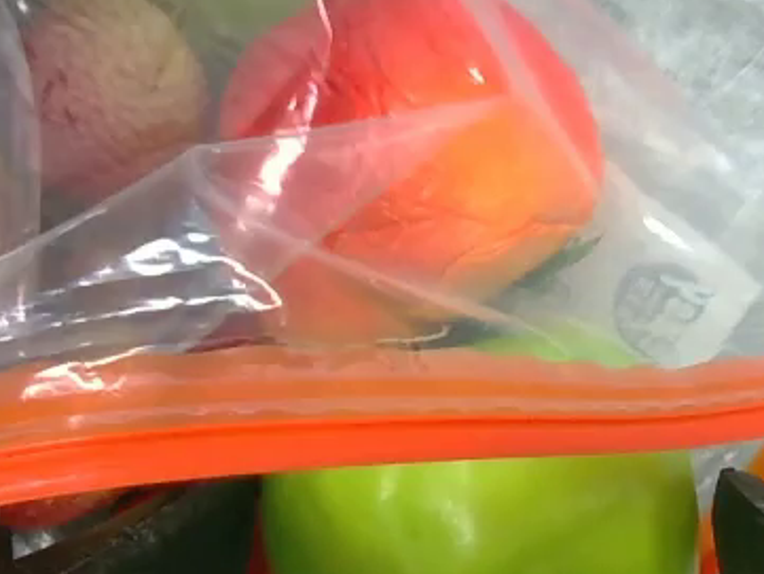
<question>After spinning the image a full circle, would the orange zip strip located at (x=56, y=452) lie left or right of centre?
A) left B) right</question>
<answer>A)</answer>
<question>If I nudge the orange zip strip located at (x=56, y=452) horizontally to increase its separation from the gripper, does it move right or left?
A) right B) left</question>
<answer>B)</answer>
